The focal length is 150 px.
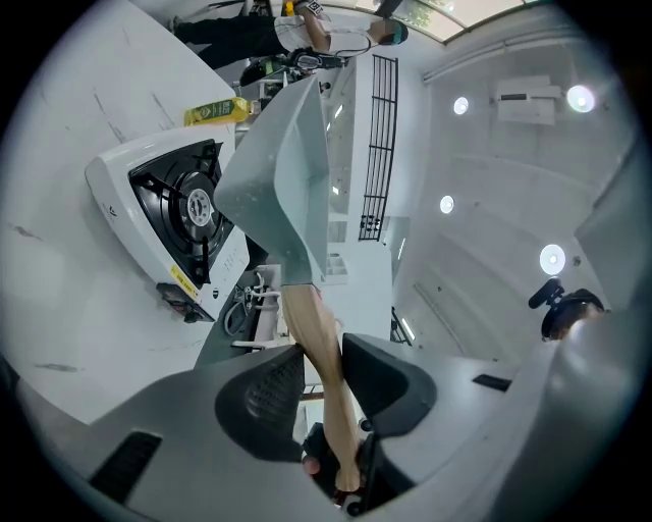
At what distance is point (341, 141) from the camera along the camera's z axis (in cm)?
397.7

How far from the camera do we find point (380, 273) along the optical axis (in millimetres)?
3705

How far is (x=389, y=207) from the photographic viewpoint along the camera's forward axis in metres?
4.79

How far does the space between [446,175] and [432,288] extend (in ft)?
12.79

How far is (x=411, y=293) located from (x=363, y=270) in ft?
11.90

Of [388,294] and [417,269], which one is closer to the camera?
[388,294]

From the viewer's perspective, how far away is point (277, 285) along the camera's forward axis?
9.159ft

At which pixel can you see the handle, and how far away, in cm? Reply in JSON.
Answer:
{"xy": [320, 347], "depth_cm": 9.7}

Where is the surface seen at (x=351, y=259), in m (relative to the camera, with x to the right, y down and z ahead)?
(0.689, -0.019, 4.059)

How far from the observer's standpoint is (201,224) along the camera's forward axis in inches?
9.37

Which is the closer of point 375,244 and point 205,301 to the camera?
point 205,301

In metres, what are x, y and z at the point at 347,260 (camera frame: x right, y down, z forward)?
(0.571, 0.008, 4.002)

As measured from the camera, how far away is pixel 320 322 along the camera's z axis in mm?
98

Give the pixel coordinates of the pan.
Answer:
[285,172]

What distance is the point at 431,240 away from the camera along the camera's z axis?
15.993ft

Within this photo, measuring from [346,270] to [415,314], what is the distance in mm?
4360

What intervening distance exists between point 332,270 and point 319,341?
3388 millimetres

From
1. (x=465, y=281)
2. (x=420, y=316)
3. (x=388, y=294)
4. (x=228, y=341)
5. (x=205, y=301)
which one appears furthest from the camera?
(x=420, y=316)

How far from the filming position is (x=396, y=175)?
423.0 centimetres
